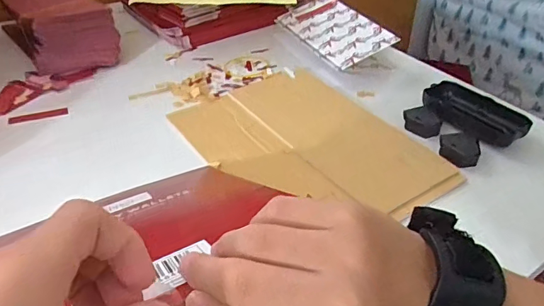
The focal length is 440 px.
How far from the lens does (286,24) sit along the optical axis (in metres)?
0.634

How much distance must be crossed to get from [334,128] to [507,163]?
17.7 centimetres

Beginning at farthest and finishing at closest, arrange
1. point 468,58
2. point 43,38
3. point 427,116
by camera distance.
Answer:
point 468,58 → point 43,38 → point 427,116

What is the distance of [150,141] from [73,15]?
0.220m

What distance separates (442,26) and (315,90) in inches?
39.59

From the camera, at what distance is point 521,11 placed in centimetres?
115.0

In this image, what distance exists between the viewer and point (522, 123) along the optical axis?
45.6 centimetres

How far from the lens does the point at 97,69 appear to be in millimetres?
580

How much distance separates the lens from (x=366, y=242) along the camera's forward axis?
0.576 ft

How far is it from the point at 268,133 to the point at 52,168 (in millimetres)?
215

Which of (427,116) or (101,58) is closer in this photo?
(427,116)

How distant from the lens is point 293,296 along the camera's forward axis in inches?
6.39

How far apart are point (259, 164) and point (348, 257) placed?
270mm

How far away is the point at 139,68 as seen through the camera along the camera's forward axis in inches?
23.00

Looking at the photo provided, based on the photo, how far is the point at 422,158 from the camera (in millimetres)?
433

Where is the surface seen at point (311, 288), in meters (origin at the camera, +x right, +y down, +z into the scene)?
(0.015, 0.050, 0.163)

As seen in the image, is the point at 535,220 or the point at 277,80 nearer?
the point at 535,220

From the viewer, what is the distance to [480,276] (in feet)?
0.651

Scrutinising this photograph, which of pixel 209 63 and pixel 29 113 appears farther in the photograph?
pixel 209 63

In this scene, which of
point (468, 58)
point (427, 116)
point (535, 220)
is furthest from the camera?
point (468, 58)

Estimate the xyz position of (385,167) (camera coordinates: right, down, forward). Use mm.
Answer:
(109, 14, 422)

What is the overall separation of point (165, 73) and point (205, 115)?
0.386ft

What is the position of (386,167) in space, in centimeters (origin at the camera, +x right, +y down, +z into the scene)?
(11.0, 1.4, 42.2)
